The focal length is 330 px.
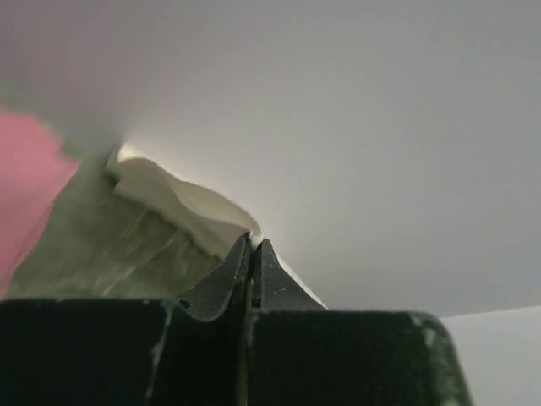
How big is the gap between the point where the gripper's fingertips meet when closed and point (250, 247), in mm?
20

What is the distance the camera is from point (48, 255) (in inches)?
13.81

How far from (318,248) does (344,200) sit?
0.482 ft

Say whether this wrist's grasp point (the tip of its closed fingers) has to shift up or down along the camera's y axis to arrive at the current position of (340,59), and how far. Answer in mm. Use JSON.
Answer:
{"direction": "up", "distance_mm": 161}

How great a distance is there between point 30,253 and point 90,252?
6.6 centimetres

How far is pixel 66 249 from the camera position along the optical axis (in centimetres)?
37.0

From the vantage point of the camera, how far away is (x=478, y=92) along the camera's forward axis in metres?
0.355

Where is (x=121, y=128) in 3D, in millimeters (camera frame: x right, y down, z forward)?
(-177, -91, 394)

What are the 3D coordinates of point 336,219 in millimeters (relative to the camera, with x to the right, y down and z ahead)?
(110, 24, 544)

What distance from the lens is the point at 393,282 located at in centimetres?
73.9

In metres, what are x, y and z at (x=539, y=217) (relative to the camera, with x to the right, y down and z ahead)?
(0.451, 0.021, 0.545)

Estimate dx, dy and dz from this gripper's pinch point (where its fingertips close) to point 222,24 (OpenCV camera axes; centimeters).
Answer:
(-3.6, -18.3, 15.0)

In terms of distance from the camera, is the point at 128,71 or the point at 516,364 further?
the point at 516,364

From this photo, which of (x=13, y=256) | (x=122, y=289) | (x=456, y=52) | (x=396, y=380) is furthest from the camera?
(x=122, y=289)

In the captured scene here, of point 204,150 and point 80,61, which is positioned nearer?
point 80,61

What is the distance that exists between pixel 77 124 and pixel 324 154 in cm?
30.3

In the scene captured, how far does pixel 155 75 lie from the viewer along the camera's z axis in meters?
0.340

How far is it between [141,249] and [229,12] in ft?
1.063

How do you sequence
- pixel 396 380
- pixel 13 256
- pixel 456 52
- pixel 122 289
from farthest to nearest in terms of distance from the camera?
pixel 122 289
pixel 456 52
pixel 13 256
pixel 396 380

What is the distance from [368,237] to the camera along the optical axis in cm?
58.8

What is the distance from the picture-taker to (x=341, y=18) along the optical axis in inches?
11.56

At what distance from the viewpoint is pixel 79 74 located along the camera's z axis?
1.111 ft

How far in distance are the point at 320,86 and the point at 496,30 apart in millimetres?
167

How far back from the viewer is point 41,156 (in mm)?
336

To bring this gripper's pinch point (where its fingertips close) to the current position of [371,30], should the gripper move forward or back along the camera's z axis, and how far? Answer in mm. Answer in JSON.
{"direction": "forward", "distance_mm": 152}

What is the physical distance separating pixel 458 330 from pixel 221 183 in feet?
2.637

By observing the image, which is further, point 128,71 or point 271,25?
point 128,71
